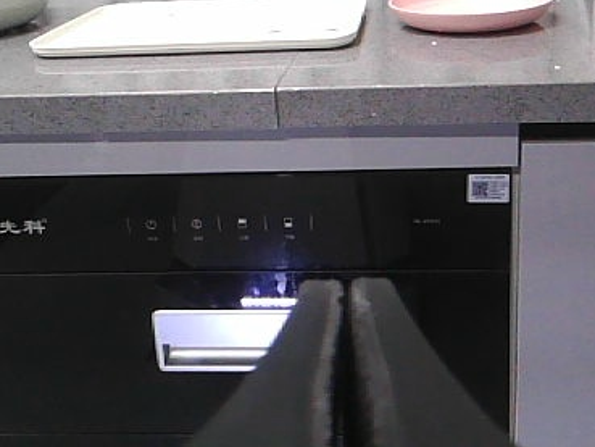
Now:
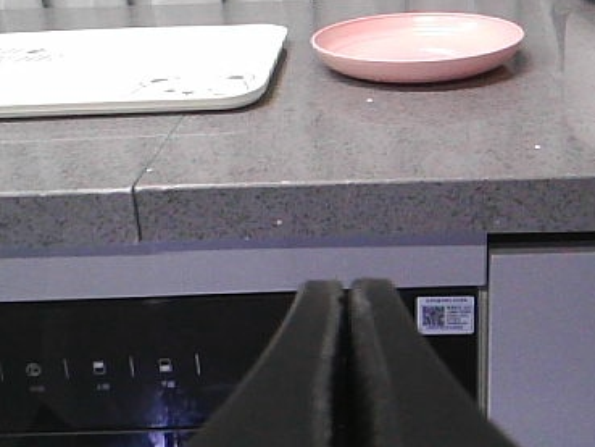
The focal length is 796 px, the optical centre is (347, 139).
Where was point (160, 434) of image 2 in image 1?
[282, 274]
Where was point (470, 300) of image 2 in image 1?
[506, 177]
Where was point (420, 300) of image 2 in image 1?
[470, 177]
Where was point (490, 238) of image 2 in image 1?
[522, 128]
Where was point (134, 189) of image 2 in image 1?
[276, 89]
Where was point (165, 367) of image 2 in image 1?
[288, 224]
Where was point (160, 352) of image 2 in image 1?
[285, 213]
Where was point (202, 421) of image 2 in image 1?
[312, 266]
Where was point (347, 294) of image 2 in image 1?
on the gripper
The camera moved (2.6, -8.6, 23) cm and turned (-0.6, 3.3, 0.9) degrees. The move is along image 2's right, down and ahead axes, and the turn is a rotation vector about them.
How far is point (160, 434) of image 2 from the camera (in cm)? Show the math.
In image 1: (282, 274)
Lens distortion: small
With the camera's turn undone = (282, 274) rotated by (0.6, -3.3, -0.9) degrees = (238, 268)
Shift in y = 268 - 434 = -166 px
Pixels from centre = 268 - 139 = 129 px
Depth = (focal length * move down - pixels from centre * move ahead) / shift = (796 * (-8.6) - 129 * 23) / (-166) = (-6845.6 - 2967) / (-166) = -9812.6 / (-166) = 59.1 cm
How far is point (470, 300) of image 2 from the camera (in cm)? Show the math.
In image 1: (506, 177)
Lens distortion: small
With the camera's turn undone = (506, 177) rotated by (0.6, -3.3, -0.9) degrees = (459, 166)
Shift in y = 166 - 300 = -134 px
Pixels from centre = 166 - 139 = 27 px
Depth = (focal length * move down - pixels from centre * move ahead) / shift = (796 * (-8.6) - 27 * 23) / (-134) = (-6845.6 - 621) / (-134) = -7466.6 / (-134) = 55.7 cm
